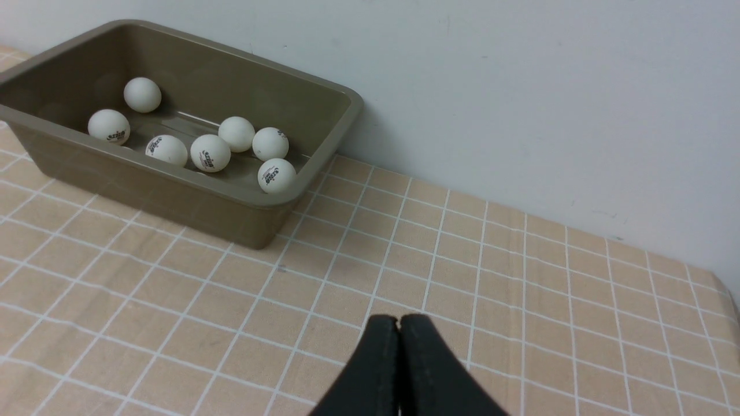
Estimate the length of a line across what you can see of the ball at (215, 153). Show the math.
Real span: about 4.0 cm
Endpoints: (190, 153), (230, 153)
Span in the image = 230 - 190 = 40 px
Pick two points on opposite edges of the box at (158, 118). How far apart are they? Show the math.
Real span: about 30.6 cm
Endpoints: (12, 68), (318, 174)
Span in the image = sqrt((318 - 12)^2 + (174 - 68)^2) = 324 px
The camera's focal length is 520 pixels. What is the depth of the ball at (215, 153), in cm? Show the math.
Distance = focal length * real span / span in the image = 520 * 4.0 / 40 = 52.0 cm
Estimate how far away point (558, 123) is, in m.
0.55
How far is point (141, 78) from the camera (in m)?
0.62
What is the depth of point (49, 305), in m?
0.41
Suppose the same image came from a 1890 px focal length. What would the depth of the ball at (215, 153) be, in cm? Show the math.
Distance = focal length * real span / span in the image = 1890 * 4.0 / 40 = 189.0 cm
